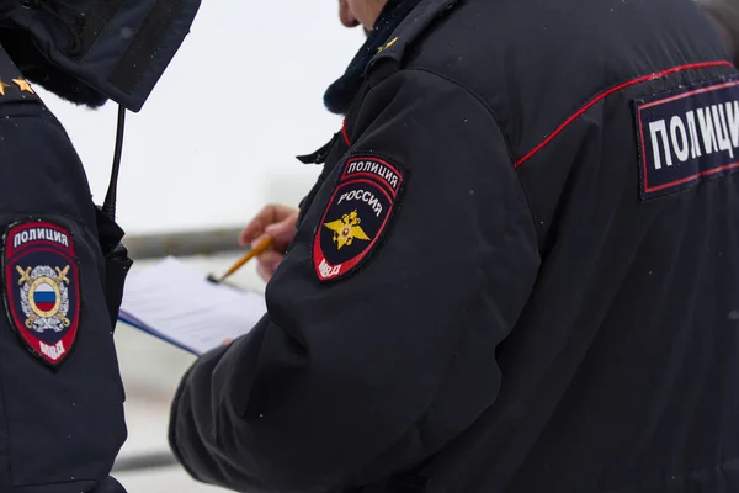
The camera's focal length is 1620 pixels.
Q: Please give distance of the white paper sheet at x=187, y=306 from the police emblem on sleeve at x=356, y=216. A rough figure will do. Spell it out.
A: Seventy centimetres.
Q: Camera-to-police emblem on sleeve at x=356, y=216 range? A rough figure will do. Spell it out.
A: One hundred twenty-nine centimetres.
Q: Next: the surface at x=551, y=202 or the white paper sheet, which is closer to the camera?
A: The surface at x=551, y=202.
